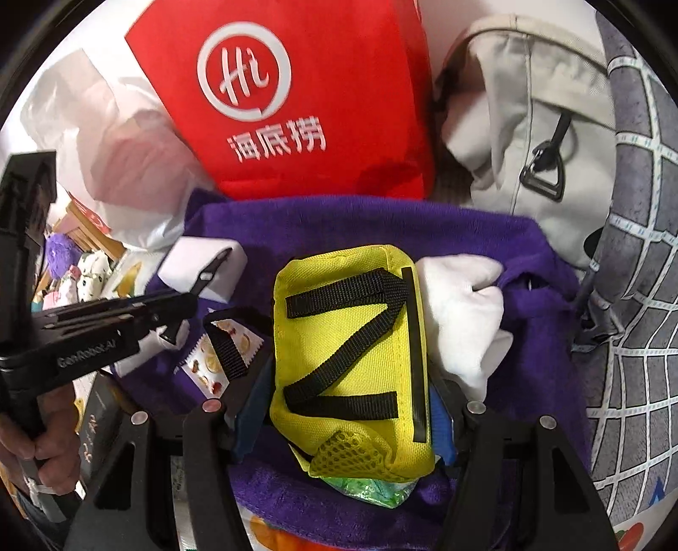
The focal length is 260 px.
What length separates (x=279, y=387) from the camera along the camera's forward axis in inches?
3.99

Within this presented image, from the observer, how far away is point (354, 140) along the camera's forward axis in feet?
0.53

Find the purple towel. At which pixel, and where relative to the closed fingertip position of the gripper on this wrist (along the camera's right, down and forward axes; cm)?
(360,224), offset (1.1, -8.8, 7.5)

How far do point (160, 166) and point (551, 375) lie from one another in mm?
392

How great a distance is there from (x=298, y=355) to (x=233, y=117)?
19.0cm

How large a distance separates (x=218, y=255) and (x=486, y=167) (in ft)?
0.75

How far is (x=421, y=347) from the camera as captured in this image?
0.306ft

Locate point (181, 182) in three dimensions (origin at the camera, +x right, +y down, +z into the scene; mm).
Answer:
(-195, -126, 246)

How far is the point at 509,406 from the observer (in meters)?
0.11

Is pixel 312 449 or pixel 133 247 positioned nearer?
pixel 312 449

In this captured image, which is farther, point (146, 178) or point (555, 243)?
point (146, 178)

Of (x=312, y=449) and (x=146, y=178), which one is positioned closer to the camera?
(x=312, y=449)

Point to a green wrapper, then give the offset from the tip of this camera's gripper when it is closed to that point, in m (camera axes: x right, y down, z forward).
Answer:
[373, 491], offset (0.012, 0.061, -0.033)

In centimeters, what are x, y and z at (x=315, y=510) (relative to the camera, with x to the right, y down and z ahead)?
(-1.5, 10.8, 9.1)

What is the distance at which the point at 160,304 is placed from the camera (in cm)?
13.5

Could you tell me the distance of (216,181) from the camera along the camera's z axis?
0.823ft

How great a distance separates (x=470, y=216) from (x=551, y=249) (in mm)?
63

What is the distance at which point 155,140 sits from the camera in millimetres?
210

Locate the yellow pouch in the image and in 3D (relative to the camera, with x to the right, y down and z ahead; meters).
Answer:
[351,339], at (0.002, 0.021, 0.104)

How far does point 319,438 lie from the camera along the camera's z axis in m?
0.09
